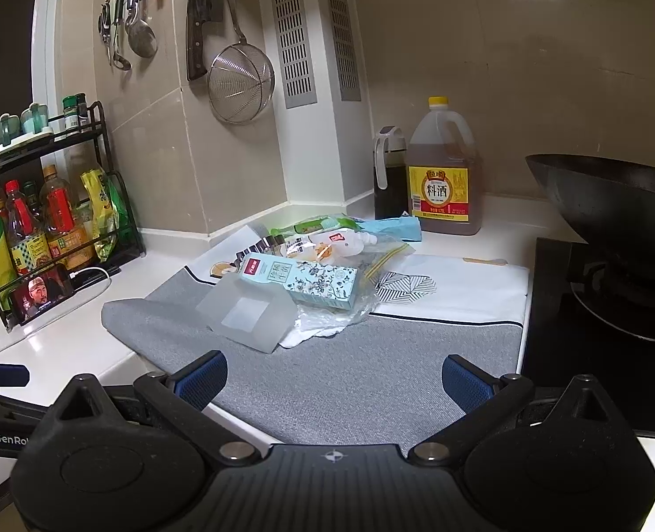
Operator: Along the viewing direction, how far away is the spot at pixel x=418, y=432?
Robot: The depth is 8.0 inches.
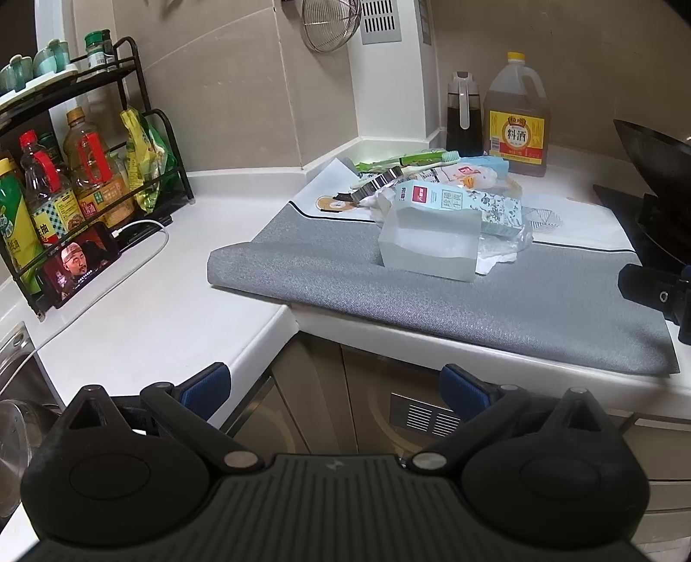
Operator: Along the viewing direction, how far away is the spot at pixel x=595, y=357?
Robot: The depth is 7.6 inches.
